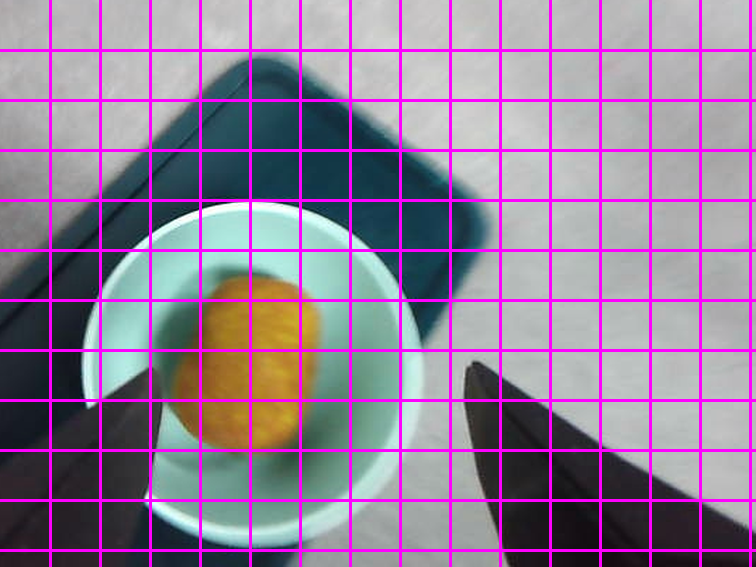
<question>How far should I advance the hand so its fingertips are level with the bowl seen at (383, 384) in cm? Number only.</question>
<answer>11.3</answer>
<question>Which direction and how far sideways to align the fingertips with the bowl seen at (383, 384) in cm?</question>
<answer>right 2.6</answer>
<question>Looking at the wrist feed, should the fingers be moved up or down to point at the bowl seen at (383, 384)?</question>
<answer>down</answer>
